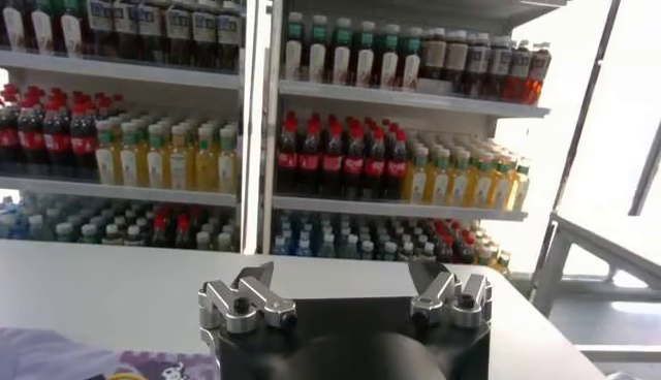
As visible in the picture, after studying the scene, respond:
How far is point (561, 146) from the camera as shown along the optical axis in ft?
5.75

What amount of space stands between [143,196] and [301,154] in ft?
1.68

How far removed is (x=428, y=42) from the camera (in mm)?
1064

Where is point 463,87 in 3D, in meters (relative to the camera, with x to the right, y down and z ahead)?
(0.431, -0.347, 1.123)

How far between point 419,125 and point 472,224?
0.47 m

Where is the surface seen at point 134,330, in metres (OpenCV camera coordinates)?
(-0.225, 0.158, 0.379)

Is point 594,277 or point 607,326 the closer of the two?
point 607,326

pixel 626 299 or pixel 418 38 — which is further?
pixel 626 299

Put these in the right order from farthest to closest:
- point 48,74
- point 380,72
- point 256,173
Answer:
point 48,74 → point 380,72 → point 256,173

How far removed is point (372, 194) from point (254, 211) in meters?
0.39

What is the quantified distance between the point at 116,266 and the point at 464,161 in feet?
3.28

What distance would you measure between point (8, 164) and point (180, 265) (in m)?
0.93

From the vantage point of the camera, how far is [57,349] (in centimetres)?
33.6

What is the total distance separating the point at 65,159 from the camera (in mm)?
1031

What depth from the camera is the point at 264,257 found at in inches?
22.48

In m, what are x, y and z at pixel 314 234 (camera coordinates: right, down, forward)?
(-0.071, 0.158, 1.235)

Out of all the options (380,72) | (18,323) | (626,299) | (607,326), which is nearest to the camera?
(18,323)

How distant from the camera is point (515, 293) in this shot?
545mm

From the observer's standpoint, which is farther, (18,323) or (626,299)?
(626,299)

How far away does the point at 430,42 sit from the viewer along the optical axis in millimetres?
1062

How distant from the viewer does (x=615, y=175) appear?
1.88 metres

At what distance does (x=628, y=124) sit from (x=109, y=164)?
2.42 m

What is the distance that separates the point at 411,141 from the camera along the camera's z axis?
3.863ft
